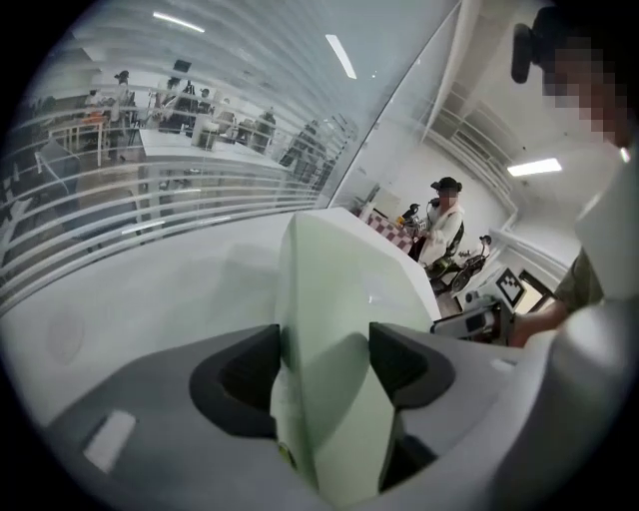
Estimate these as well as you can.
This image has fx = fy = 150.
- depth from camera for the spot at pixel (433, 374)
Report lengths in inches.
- 1.6 inches
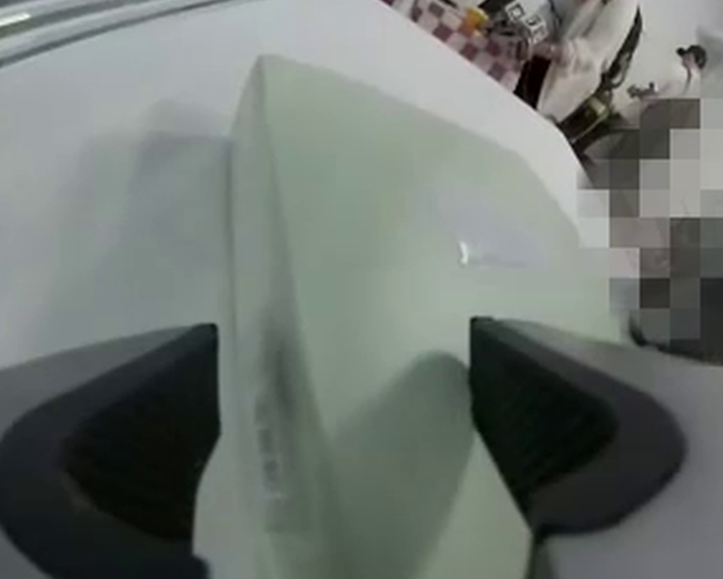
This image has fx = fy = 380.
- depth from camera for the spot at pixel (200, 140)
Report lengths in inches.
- 8.4 inches
